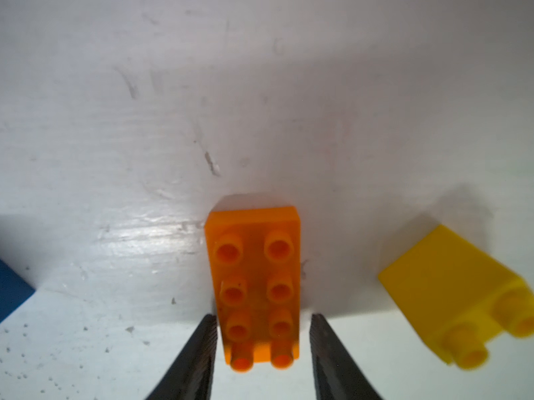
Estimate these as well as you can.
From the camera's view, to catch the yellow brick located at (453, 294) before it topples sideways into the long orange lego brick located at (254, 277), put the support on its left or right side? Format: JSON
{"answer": "left"}
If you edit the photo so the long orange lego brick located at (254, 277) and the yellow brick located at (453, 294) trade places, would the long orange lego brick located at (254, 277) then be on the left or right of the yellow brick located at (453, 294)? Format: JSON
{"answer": "right"}
